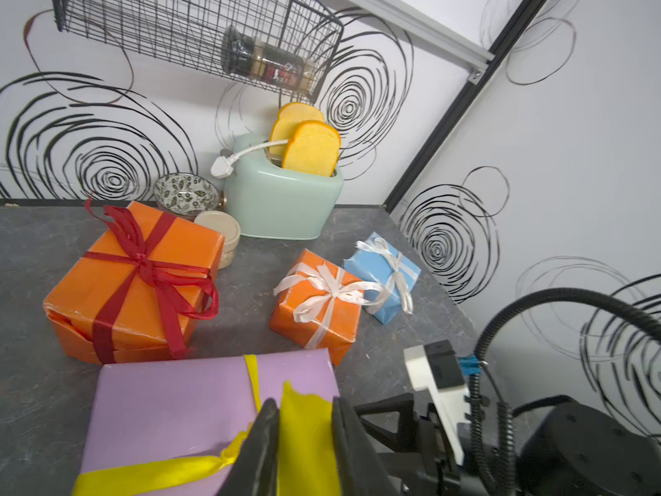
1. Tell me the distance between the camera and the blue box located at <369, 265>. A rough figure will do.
0.57 metres
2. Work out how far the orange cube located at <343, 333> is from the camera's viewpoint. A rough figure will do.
0.44 metres
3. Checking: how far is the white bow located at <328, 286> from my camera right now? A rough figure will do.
0.47 metres
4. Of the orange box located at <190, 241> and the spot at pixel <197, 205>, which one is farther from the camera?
The spot at pixel <197, 205>
